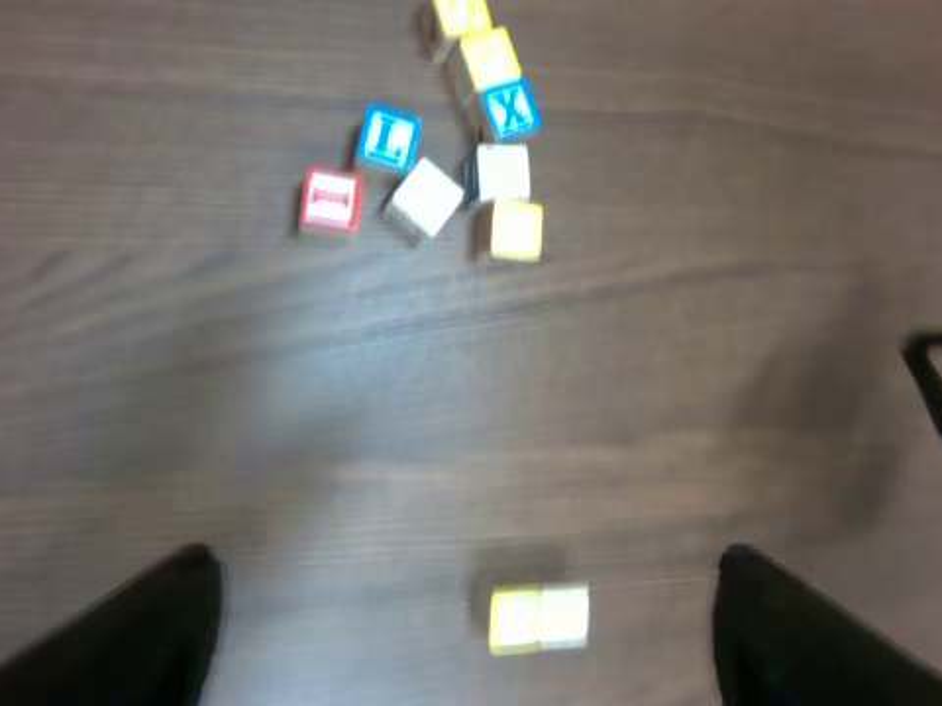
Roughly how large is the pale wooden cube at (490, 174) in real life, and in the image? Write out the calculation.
True size ≈ 3.5 cm
Endpoints: (467, 176), (528, 171)
Apparent size = √((528 - 467)² + (176 - 171)²) = 61 px
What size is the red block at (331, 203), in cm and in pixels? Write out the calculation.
True size ≈ 3.3 cm
Endpoints: (329, 232), (335, 170)
Apparent size = √((335 - 329)² + (232 - 170)²) = 62 px
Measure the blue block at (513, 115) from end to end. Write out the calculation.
True size ≈ 3.0 cm
Endpoints: (503, 86), (520, 136)
Apparent size = √((520 - 503)² + (136 - 86)²) = 53 px
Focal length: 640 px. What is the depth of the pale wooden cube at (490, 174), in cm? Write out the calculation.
Distance = focal length · true size / apparent size = 640 · 3.5 / 61 = 36.7 cm
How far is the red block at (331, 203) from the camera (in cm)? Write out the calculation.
Distance = focal length · true size / apparent size = 640 · 3.3 / 62 = 34.1 cm
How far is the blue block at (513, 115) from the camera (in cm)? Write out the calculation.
Distance = focal length · true size / apparent size = 640 · 3.0 / 53 = 36.2 cm
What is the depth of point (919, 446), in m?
0.479
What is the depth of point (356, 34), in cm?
36.9
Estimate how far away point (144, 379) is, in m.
0.335
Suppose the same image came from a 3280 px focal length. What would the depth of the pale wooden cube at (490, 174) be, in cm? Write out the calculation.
Distance = focal length · true size / apparent size = 3280 · 3.5 / 61 = 188.2 cm
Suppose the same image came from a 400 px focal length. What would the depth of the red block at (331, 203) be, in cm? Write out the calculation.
Distance = focal length · true size / apparent size = 400 · 3.3 / 62 = 21.3 cm
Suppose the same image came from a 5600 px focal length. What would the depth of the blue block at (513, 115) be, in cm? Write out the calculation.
Distance = focal length · true size / apparent size = 5600 · 3.0 / 53 = 317.0 cm
